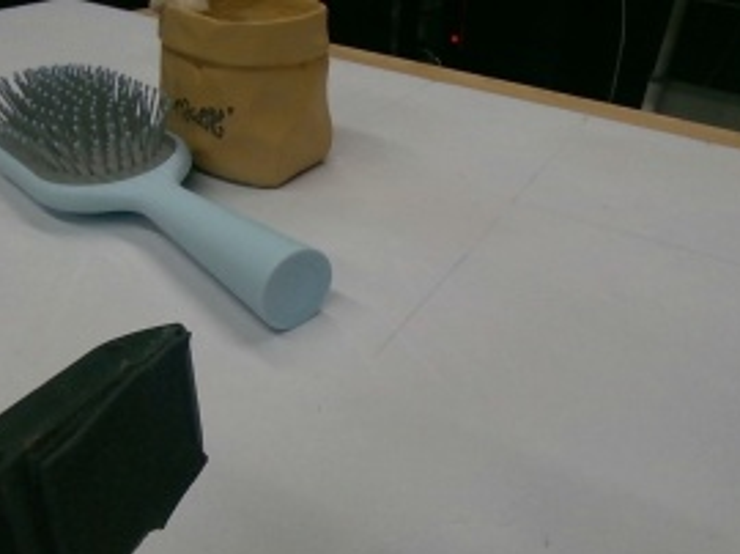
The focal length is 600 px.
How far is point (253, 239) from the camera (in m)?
0.206
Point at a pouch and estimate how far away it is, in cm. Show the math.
Position in the image: (248, 89)
Edge pixels: (168, 96), (324, 91)
Apparent size = sqrt((324 - 168)^2 + (96 - 91)^2) = 156 px
True size ≈ 7.3 cm
Distance from the camera = focal length * true size / apparent size = 600 * 7.3 / 156 = 28.1 cm
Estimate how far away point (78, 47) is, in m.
0.448
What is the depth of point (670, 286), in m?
0.251
